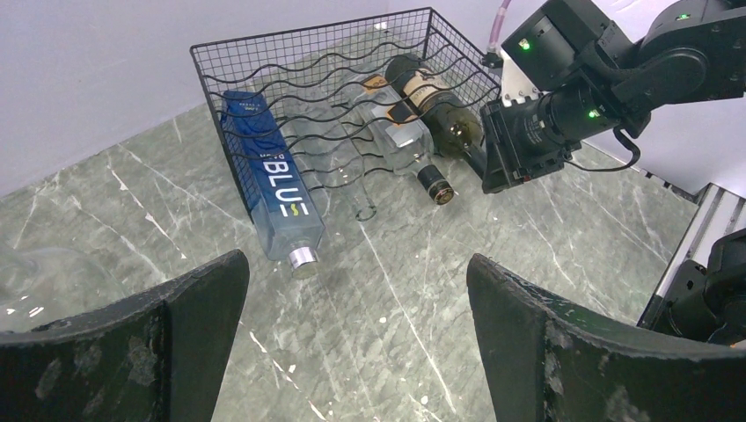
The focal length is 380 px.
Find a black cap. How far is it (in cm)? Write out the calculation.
Location: (436, 185)
Edge pixels: (423, 167), (447, 201)
Span in pixels = √((447 − 423)² + (201 − 167)²) = 42 px
Real span ≈ 5.4 cm
Depth = focal length × real span / span in pixels = 380 × 5.4 / 42 = 48.9 cm
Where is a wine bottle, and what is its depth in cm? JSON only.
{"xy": [449, 119], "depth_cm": 55.6}
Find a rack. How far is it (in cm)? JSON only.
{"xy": [303, 57], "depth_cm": 75.2}
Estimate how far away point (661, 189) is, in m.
0.60
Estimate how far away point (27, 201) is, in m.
0.51
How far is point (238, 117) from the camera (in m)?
0.52
